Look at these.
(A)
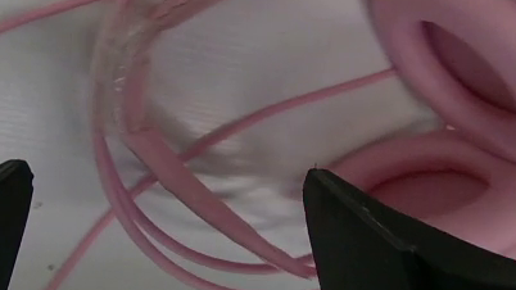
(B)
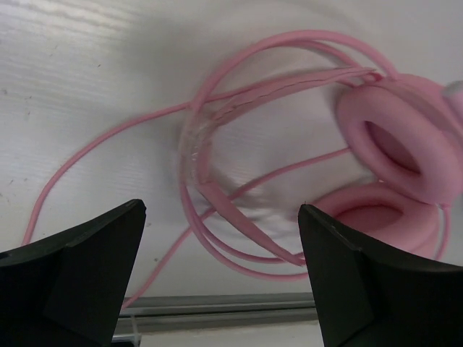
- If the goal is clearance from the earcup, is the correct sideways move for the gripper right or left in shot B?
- left
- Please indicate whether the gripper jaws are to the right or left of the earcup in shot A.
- left
